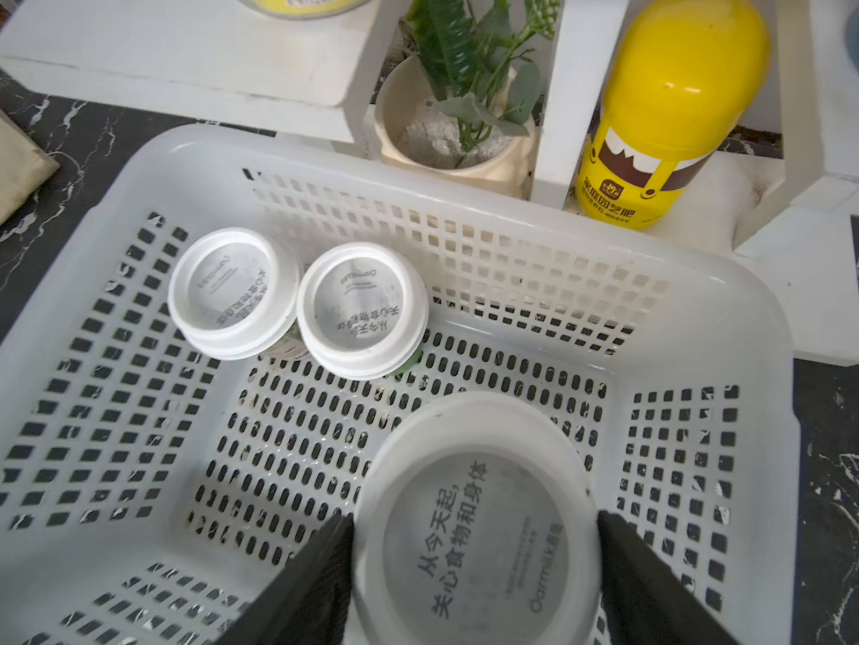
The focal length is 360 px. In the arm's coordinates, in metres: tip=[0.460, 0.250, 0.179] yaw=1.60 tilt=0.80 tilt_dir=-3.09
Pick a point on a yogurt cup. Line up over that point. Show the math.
Yogurt cup: at (478, 563)
Going straight down, the gripper lands at: (478, 532)
Gap right in the picture ≈ 0.000 m
Gap up in the picture ≈ -0.004 m
Picture right, in the arm's axes = (cos(yaw), sin(yaw)) = (cos(1.60), sin(1.60)) = (-0.029, 1.000)
Picture up, in the arm's axes = (-sin(yaw), cos(yaw)) = (-1.000, -0.029)
Move = gap right · picture right + gap up · picture up = 0.000 · (-0.029, 1.000) + (-0.004) · (-1.000, -0.029) = (0.004, 0.000) m
Goal = tip + move = (0.460, 0.250) + (0.004, 0.000) = (0.464, 0.250) m
Distance to move = √(0.004² + 0.000²) = 0.004 m
Lined up already (within 0.02 m)? 0.004 < 0.02, so yes
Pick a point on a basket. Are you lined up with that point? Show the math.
Basket: at (701, 278)
Going straight down, the gripper lands at: (478, 532)
Gap right in the picture ≈ 0.107 m
Gap up in the picture ≈ 0.095 m
Picture right, in the arm's axes = (cos(yaw), sin(yaw)) = (cos(1.60), sin(1.60)) = (-0.029, 1.000)
Picture up, in the arm's axes = (-sin(yaw), cos(yaw)) = (-1.000, -0.029)
Move = gap right · picture right + gap up · picture up = 0.107 · (-0.029, 1.000) + 0.095 · (-1.000, -0.029) = (-0.098, 0.104) m
Goal = tip + move = (0.460, 0.250) + (-0.098, 0.104) = (0.362, 0.354) m
Distance to move = √((-0.098)² + 0.104²) = 0.143 m
Lined up (within 0.02 m)? 0.143 ≥ 0.02, so no
